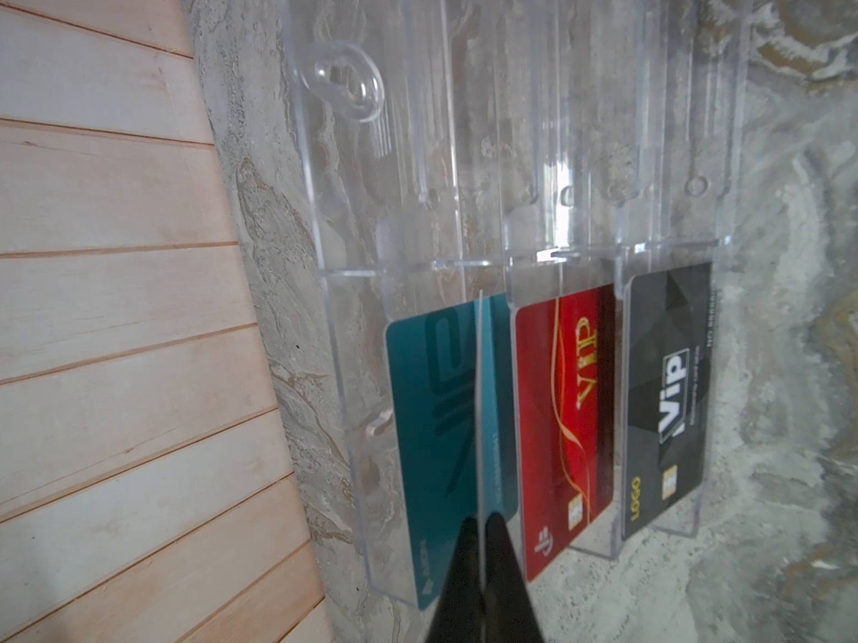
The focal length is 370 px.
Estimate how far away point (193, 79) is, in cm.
30.6
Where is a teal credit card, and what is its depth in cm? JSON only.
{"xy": [432, 343], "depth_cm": 10.5}
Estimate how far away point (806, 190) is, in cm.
12.2
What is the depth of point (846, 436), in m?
0.131
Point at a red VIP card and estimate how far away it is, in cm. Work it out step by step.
Position in the image: (564, 329)
Edge pixels: (564, 297), (571, 540)
Size in pixels = sqrt((571 - 564)**2 + (540 - 297)**2) = 243 px
Physical size ~ 8.3 cm
Depth = focal length * physical size / size in pixels = 370 * 8.3 / 243 = 12.6 cm
